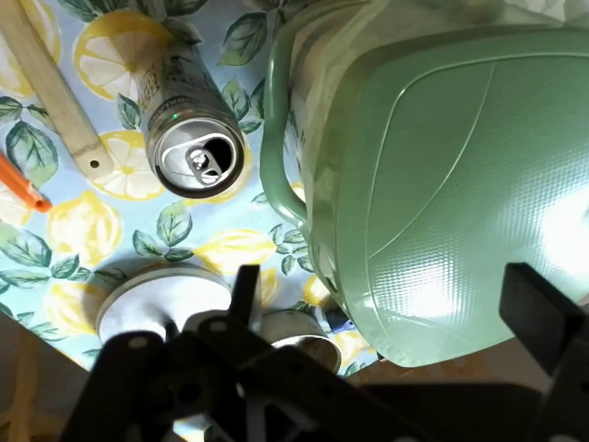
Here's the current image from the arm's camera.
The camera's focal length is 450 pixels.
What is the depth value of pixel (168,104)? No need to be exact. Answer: 26cm
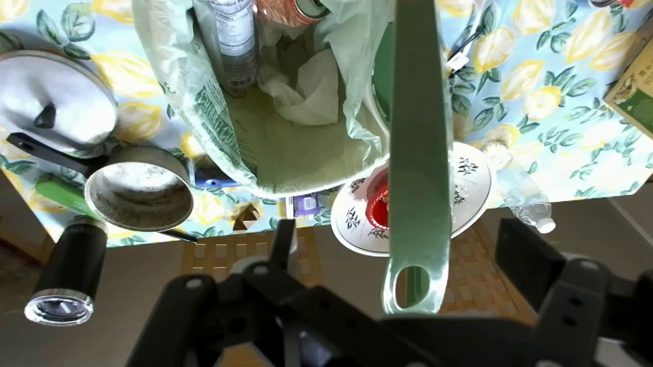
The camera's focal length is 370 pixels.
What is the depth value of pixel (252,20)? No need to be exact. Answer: 37cm
